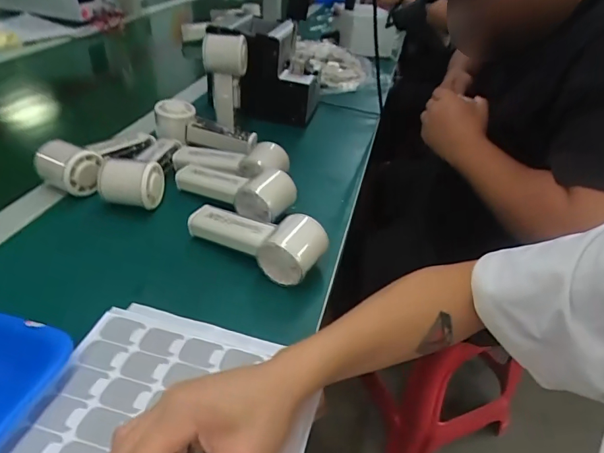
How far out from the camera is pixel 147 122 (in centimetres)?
66.9

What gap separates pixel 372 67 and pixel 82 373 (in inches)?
35.71

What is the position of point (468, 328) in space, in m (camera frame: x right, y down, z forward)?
(0.152, 0.093, 0.383)

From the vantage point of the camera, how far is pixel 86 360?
0.36 m

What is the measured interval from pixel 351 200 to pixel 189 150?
0.786 feet

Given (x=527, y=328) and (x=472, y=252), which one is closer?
(x=527, y=328)

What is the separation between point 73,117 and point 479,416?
5.276 feet

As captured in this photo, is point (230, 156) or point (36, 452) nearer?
point (36, 452)

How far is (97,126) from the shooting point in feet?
5.36

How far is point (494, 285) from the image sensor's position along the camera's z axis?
364mm

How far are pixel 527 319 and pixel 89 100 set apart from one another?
155.2 cm

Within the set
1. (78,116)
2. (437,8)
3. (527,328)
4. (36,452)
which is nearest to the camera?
(36,452)

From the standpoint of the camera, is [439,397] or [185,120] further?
[439,397]

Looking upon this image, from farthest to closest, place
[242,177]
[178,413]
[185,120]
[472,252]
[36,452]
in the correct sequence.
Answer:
[472,252], [185,120], [242,177], [36,452], [178,413]

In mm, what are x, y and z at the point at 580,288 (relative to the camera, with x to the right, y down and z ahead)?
(197, 44, 293)

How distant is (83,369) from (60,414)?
3.7cm

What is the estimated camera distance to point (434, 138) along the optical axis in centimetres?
68.1

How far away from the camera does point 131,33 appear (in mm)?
1319

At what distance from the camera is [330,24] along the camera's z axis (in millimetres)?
1527

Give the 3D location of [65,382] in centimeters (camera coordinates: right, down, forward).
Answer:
(-18.2, 12.0, 34.4)

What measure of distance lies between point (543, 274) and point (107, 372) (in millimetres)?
352

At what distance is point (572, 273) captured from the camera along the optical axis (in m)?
0.30

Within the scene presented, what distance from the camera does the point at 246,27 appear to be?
846 millimetres
